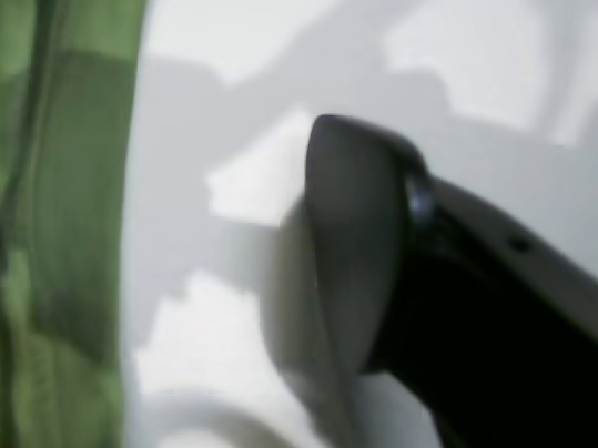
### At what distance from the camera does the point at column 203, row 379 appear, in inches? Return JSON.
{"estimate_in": 5.6}

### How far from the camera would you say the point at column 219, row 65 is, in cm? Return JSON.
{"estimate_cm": 13.0}

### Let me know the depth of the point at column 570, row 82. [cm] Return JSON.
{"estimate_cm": 12.5}

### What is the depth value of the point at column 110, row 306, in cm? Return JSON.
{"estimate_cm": 12.8}

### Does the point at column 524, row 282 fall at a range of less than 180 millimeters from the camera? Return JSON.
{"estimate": true}

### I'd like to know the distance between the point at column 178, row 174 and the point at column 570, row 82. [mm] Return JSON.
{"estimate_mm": 76}

